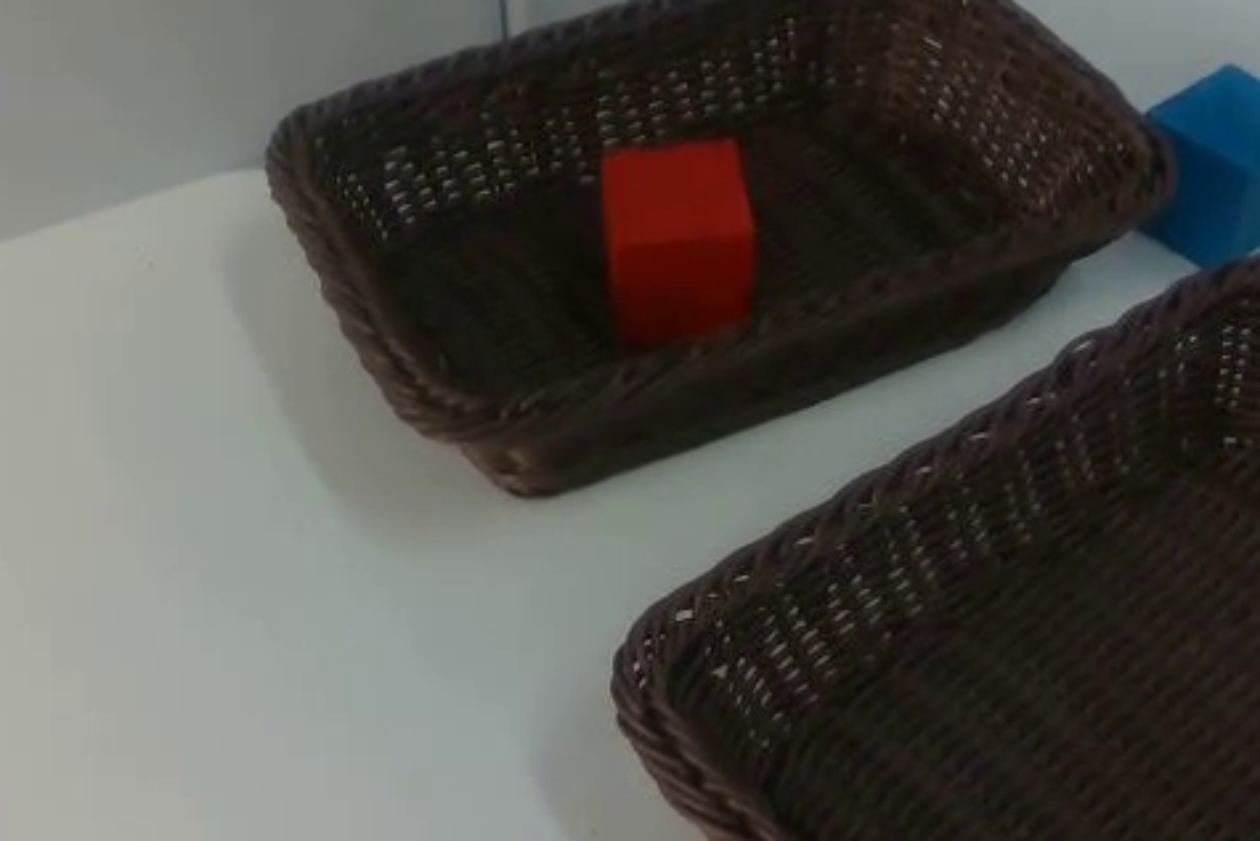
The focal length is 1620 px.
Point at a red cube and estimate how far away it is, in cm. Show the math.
Position in the image: (675, 237)
Endpoints: (606, 251), (754, 233)
Size in the image = √((754 - 606)² + (251 - 233)²) = 149 px
Physical size ≈ 5.1 cm
Distance from the camera = focal length · physical size / size in the image = 1620 · 5.1 / 149 = 55.4 cm
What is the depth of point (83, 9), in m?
0.625
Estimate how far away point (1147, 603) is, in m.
0.519
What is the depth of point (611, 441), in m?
0.553
